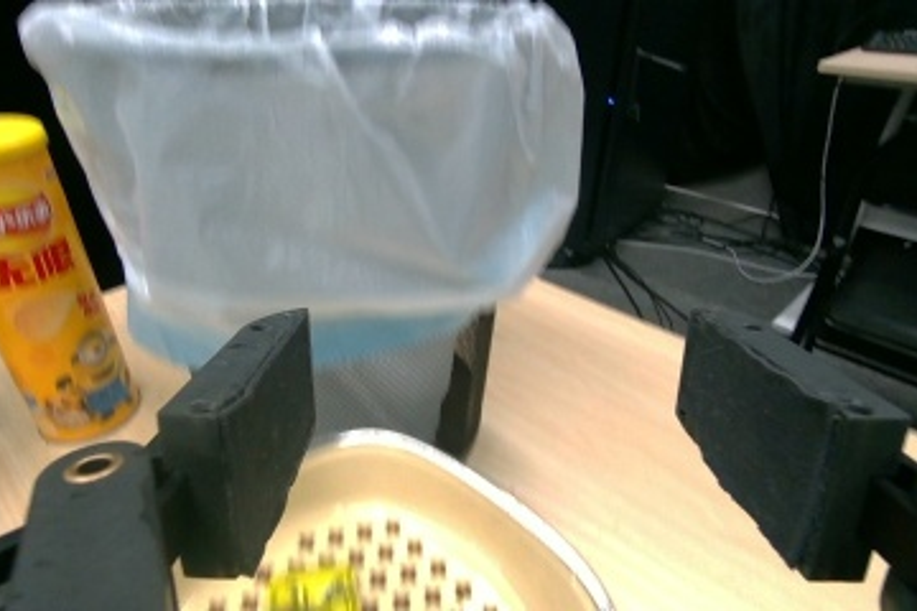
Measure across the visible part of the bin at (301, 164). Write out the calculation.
Real span ≈ 20.5 cm
Edges: (110, 229), (566, 229)
Apparent span = 566 − 110 = 456 px
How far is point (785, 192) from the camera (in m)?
1.983
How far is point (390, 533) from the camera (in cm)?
22.1
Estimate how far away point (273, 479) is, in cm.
7.9
